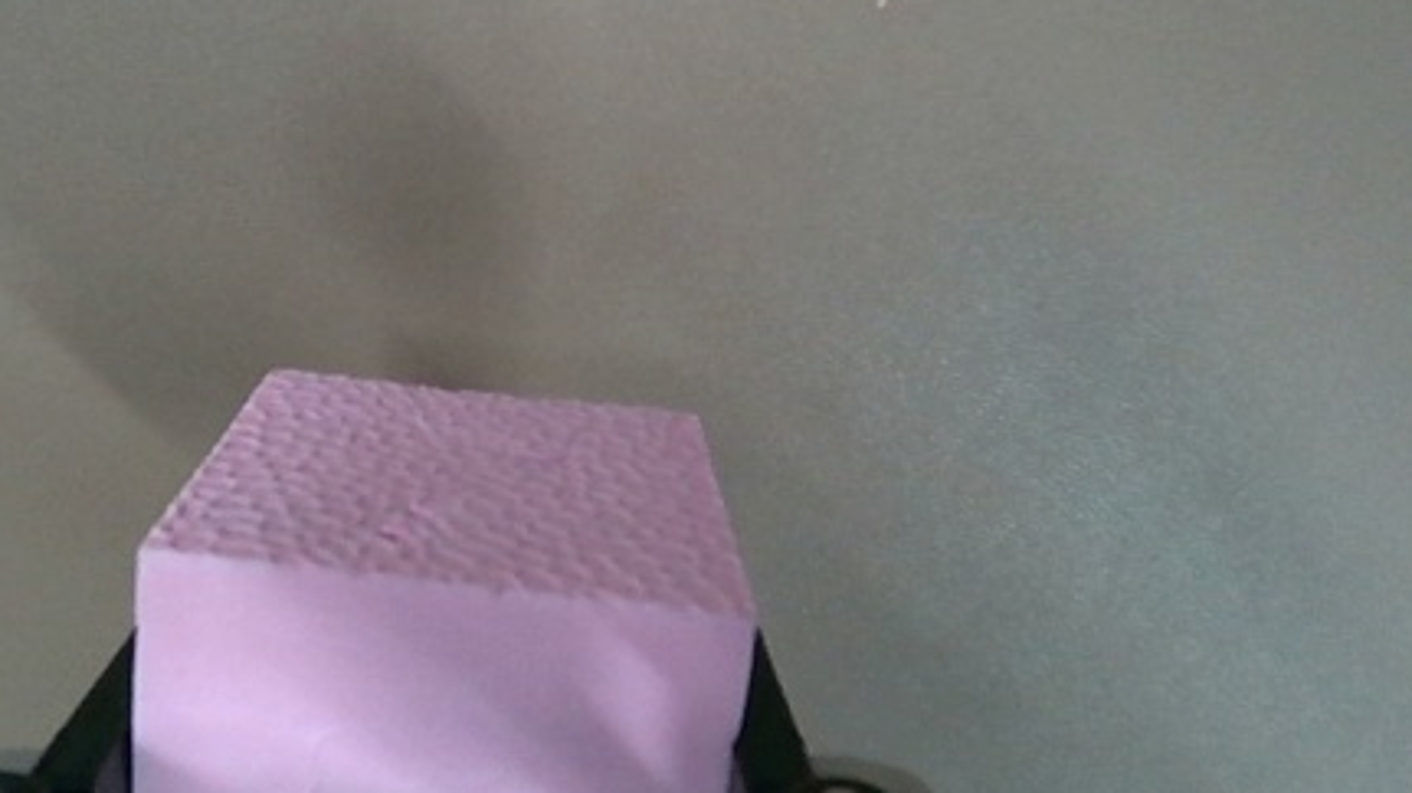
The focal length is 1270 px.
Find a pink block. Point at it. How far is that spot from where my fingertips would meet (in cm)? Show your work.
Where the fingertips would meet: at (444, 726), depth ≈ 16.4 cm
Pink block: at (443, 624), depth ≈ 12.3 cm
Ahead = object depth − fingertip depth = 12.3 − 16.4 = -4.1 cm
Right of the fingertips ≈ 0.2 cm
Down from the fingertips ≈ -2.6 cm
Total distance = √(ahead² + right² + down²) = √((-4.1)² + 0.2² + (-2.6)²) = 4.9 cm
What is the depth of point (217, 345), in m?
0.24
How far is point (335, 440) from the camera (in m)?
0.16
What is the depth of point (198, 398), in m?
0.24
